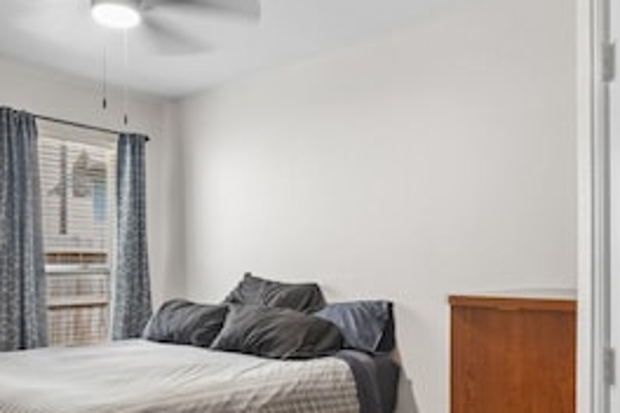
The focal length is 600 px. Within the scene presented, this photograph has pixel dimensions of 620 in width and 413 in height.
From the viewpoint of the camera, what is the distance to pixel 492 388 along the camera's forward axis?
1703 mm

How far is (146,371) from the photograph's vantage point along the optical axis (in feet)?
9.55

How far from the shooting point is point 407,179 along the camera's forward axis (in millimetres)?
3573

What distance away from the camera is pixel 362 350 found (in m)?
3.49

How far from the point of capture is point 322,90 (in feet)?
13.5

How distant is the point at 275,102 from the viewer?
175 inches

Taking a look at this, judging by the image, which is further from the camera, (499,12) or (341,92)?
(341,92)

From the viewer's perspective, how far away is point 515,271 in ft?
9.92

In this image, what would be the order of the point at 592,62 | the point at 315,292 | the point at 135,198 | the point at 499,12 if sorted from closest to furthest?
1. the point at 592,62
2. the point at 499,12
3. the point at 315,292
4. the point at 135,198

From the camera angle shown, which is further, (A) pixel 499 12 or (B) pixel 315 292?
(B) pixel 315 292

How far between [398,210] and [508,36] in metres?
1.13

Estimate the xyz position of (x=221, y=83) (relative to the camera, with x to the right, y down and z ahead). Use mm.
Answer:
(-654, -923, 4819)

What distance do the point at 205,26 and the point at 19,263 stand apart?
85.3 inches

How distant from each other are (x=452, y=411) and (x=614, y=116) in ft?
3.33

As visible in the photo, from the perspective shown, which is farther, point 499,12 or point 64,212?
point 64,212

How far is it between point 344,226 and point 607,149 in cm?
259

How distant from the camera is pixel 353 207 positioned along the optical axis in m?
3.86

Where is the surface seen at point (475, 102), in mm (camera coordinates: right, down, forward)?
(921, -555, 3279)

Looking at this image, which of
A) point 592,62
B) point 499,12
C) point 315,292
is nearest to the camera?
point 592,62

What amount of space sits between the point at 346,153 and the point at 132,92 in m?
2.05

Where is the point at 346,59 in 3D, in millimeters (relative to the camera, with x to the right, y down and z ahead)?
(259, -929, 3990)

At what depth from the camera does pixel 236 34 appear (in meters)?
3.69

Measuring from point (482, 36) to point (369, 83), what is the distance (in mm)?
798
